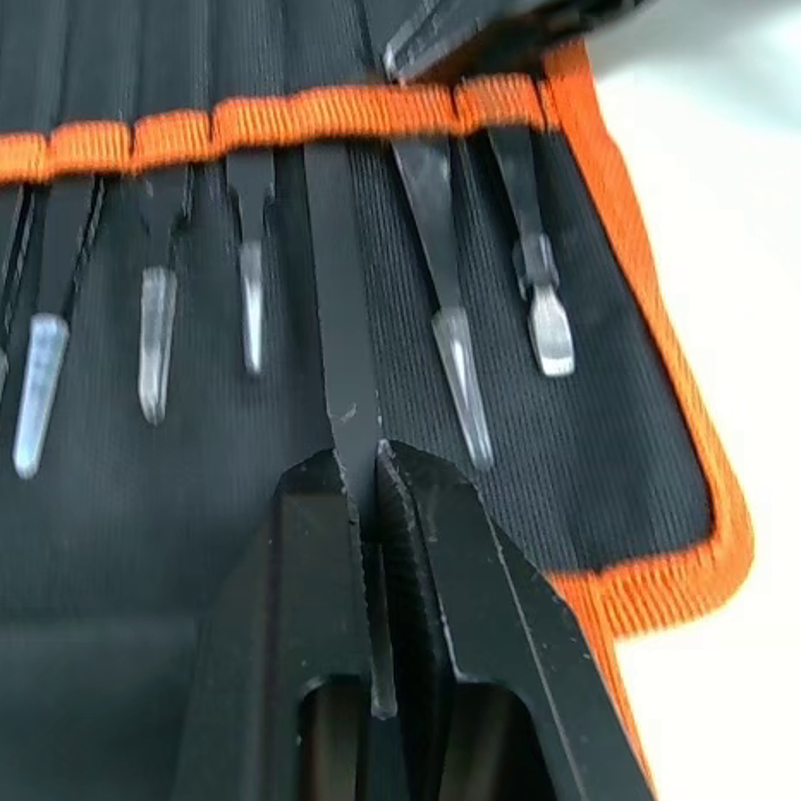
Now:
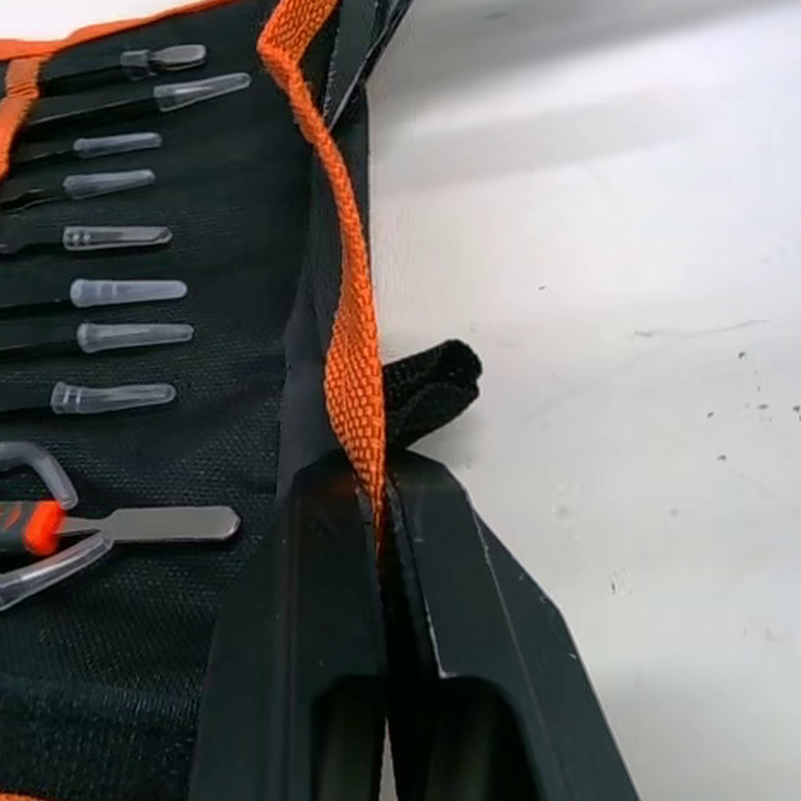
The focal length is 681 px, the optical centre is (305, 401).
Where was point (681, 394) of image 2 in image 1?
out of view
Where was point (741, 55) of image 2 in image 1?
out of view
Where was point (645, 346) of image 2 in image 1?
out of view
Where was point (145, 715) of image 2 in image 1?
on the gripper
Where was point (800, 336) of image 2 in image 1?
out of view
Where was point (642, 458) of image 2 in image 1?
out of view
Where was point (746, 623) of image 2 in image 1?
out of view
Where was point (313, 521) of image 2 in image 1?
on the gripper
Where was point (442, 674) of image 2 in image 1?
on the gripper
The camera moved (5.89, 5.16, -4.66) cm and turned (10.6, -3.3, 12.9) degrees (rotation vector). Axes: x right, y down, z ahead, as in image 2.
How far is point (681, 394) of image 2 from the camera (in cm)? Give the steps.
Match in image 1: out of view, so can't triangulate
Depth by eye ≈ 11.8 cm
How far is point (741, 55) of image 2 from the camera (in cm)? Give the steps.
Match in image 1: out of view, so can't triangulate
Depth by eye ≈ 15.5 cm
